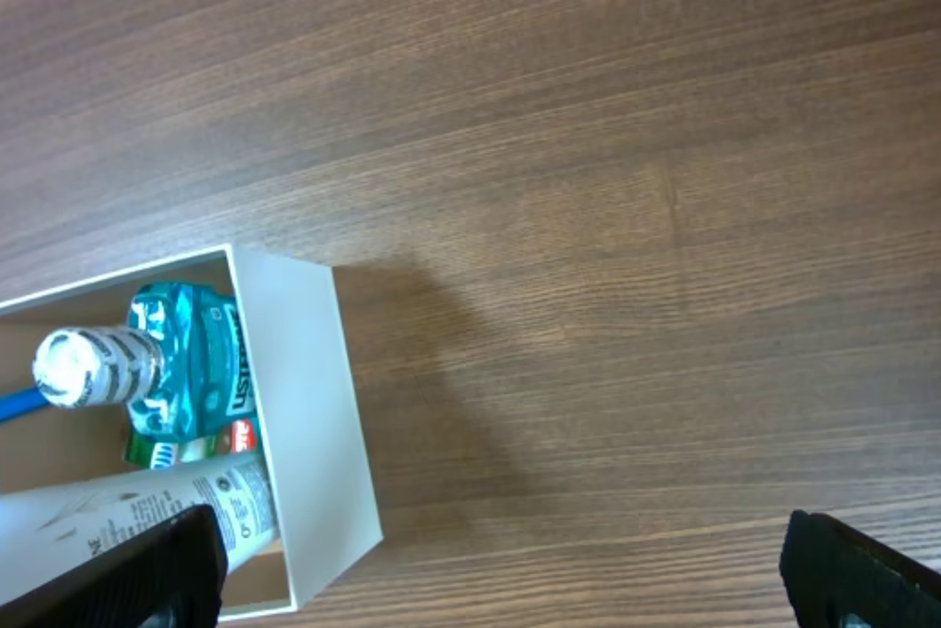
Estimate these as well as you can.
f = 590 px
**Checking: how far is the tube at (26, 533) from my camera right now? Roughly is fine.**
About 20cm

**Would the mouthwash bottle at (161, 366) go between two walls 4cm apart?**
Nope

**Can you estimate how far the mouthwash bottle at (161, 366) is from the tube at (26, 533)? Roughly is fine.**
About 8cm

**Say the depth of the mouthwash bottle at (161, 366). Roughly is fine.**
About 25cm

